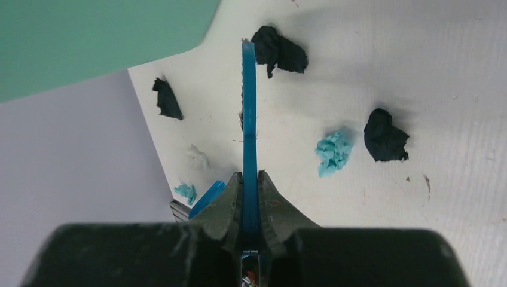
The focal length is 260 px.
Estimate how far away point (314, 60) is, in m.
0.27
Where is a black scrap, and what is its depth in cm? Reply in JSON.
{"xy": [167, 99], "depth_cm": 49.1}
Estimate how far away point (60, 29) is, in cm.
18.9
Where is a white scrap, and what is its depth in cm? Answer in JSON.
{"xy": [196, 158], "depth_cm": 51.7}
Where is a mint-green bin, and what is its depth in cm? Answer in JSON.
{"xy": [101, 42], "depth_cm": 22.6}
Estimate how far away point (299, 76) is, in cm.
28.4
